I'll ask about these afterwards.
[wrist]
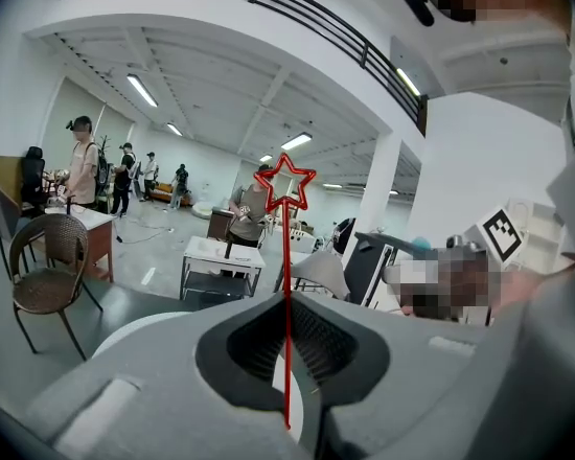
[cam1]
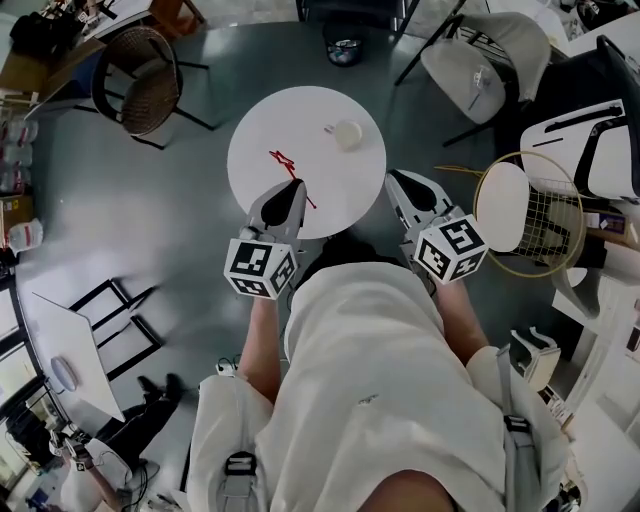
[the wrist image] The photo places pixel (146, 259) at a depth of 1.9 m.
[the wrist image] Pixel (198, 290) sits 1.3 m from the camera.
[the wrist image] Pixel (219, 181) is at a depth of 5.1 m.
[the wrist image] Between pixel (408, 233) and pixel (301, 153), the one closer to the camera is pixel (408, 233).
